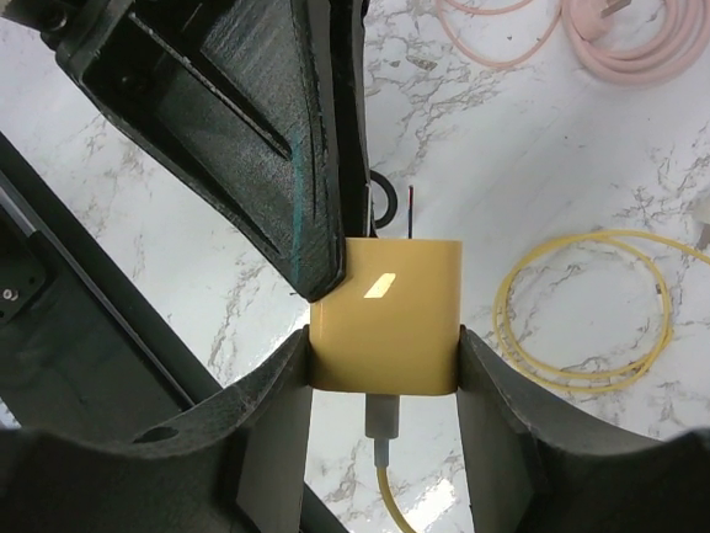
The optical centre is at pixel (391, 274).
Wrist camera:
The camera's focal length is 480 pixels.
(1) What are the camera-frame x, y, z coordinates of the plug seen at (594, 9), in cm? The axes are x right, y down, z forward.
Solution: (14.3, -18.7, 33.5)
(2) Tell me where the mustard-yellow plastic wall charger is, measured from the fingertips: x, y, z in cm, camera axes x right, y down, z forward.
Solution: (0.0, -0.6, -2.2)
